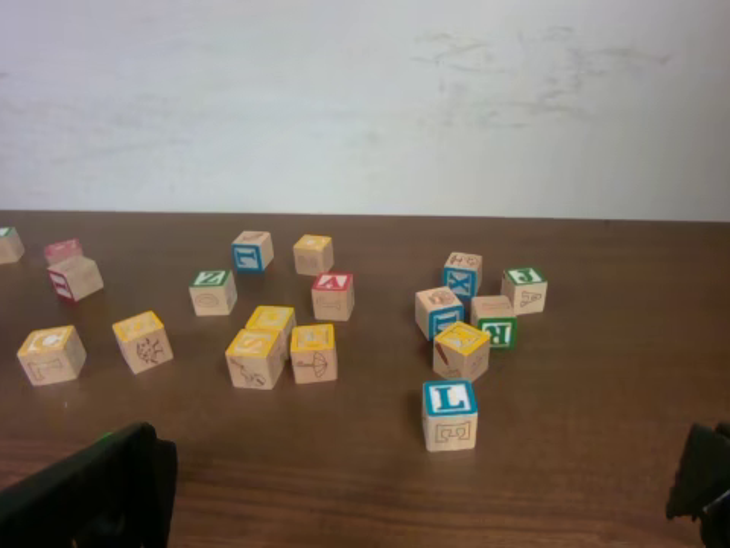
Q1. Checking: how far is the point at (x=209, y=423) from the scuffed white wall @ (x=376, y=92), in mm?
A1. 403

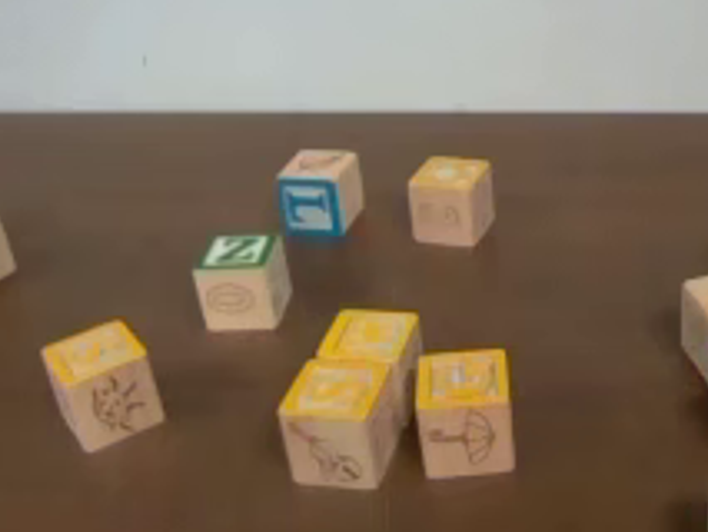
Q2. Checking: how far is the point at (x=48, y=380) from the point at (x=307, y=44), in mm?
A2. 283

